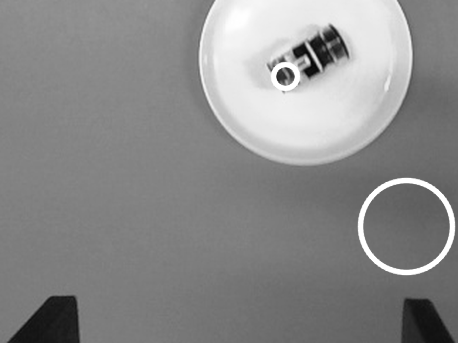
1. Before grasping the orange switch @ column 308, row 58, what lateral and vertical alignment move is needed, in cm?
The move is 3.7 cm to the right and 8.8 cm up.
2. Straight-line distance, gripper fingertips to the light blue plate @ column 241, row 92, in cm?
Looks like 34.5 cm.
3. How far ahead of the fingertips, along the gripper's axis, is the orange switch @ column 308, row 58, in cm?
Around 30.7 cm forward.
